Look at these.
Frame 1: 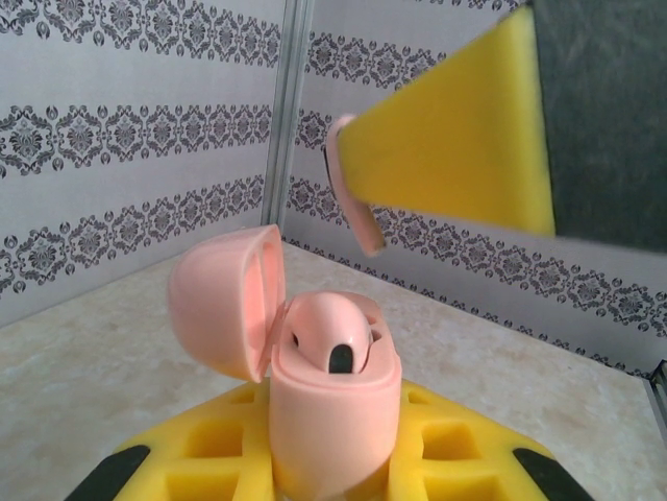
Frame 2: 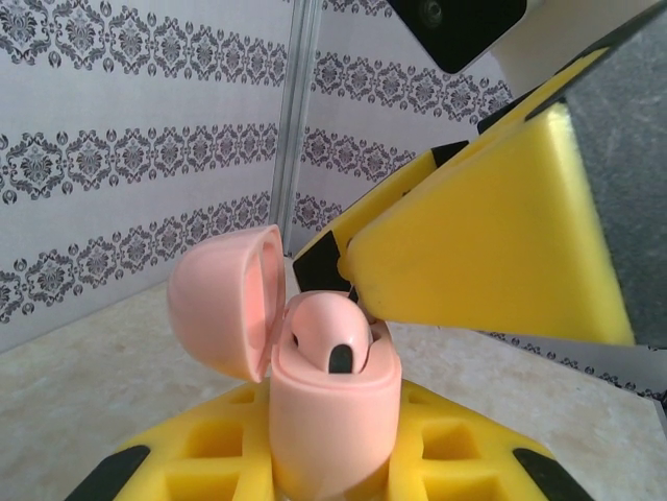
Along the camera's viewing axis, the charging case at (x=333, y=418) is 6.3 centimeters out.
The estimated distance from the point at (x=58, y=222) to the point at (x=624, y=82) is 53.8 centimeters.
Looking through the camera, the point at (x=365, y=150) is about 75.0 centimeters away.
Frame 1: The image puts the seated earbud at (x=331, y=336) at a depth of 5.9 centimeters.
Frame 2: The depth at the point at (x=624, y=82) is 5.7 centimeters.
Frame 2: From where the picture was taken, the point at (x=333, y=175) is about 79.3 centimeters away.
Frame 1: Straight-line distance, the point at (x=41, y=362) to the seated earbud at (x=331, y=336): 47.7 centimeters.
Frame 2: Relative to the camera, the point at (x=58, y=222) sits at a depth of 46.6 centimeters.
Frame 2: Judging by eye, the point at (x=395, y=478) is 6.3 centimeters from the camera.
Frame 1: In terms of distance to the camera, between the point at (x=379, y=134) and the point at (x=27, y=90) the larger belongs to the point at (x=27, y=90).
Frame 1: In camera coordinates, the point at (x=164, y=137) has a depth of 57.5 centimeters.
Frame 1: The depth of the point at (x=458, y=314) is 65.9 centimeters.
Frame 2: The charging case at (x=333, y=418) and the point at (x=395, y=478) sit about 1.3 centimeters from each other.
